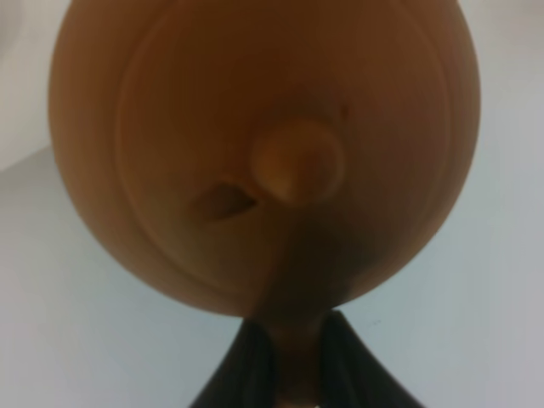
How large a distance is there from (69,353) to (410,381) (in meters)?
0.22

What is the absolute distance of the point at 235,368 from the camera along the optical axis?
9.3cm

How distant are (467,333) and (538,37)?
0.583ft

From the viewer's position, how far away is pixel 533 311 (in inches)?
12.41

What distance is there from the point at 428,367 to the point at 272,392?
0.26 m

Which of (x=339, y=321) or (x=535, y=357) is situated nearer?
(x=339, y=321)

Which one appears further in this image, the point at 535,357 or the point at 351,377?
the point at 535,357

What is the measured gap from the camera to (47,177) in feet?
1.04

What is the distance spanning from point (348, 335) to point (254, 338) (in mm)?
19

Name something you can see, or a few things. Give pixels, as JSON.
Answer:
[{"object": "brown teapot", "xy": [263, 153]}]

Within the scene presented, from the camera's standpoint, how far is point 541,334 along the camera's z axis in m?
0.32

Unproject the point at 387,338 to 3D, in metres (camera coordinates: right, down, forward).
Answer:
(0.077, 0.086, 0.339)

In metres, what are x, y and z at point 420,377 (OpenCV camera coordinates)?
(0.098, 0.112, 0.339)

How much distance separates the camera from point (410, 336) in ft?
1.09

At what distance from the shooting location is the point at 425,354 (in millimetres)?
333

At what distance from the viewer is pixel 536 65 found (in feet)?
0.86

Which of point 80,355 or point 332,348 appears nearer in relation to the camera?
point 332,348

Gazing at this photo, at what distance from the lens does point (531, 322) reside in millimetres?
318
